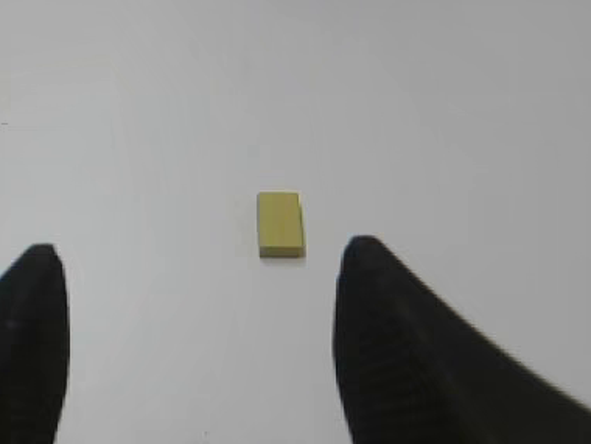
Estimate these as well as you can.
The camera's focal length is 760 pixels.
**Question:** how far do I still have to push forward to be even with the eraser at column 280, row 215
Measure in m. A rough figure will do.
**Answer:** Approximately 0.23 m.

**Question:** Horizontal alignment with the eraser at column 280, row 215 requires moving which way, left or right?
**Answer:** Right.

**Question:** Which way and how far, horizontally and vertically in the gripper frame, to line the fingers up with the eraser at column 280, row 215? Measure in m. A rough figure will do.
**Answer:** Right by 0.04 m, down by 0.12 m.

